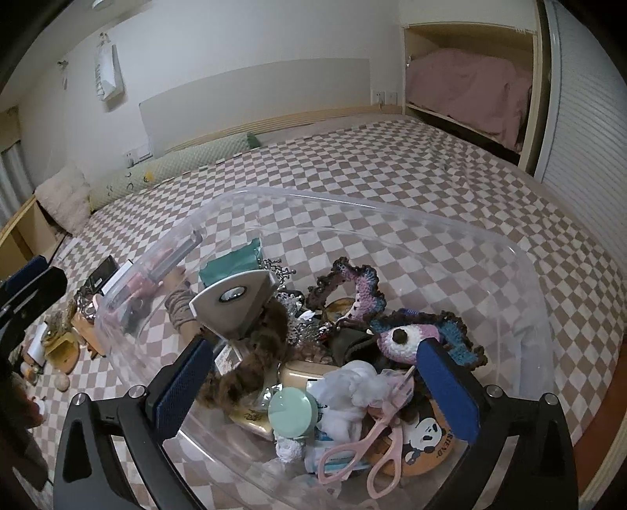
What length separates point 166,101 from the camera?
0.761 m

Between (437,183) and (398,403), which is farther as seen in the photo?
(437,183)

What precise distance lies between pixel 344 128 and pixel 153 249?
3.483ft

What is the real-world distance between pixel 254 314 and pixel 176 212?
629 millimetres

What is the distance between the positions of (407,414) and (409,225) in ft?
0.585

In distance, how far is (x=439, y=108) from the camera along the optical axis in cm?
89.6

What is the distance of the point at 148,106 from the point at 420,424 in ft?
4.525

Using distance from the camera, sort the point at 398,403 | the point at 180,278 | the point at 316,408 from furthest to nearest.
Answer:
the point at 180,278 > the point at 316,408 > the point at 398,403

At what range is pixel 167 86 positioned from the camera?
0.710 meters

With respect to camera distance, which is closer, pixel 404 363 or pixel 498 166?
pixel 404 363

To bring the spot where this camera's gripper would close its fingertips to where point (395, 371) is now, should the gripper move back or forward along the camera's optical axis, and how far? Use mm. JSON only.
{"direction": "forward", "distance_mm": 39}

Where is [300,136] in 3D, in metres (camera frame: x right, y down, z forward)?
(-0.071, -0.621, 1.004)

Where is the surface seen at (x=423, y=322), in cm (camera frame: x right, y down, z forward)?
(9.2, 4.5, 19.0)

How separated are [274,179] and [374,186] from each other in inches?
12.40

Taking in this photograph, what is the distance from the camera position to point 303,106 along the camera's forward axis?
1.022 meters

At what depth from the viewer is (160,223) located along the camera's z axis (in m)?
0.651

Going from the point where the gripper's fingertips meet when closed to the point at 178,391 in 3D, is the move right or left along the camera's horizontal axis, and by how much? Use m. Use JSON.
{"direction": "left", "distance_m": 0.053}

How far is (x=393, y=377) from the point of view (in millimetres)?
160

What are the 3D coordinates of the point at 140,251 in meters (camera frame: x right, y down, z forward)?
(-0.506, -0.053, 0.565)

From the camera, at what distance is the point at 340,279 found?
0.996 ft

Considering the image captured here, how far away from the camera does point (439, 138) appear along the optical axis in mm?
863

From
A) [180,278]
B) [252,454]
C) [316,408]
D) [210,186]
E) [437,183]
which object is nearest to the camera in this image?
[316,408]

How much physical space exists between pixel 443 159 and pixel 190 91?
112.4cm

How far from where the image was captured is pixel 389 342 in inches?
7.22

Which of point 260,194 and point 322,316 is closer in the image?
point 260,194

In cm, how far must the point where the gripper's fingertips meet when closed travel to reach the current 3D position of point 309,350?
14.3

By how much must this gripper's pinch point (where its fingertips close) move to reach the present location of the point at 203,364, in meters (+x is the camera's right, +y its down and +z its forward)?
(-0.053, 0.007, -0.032)
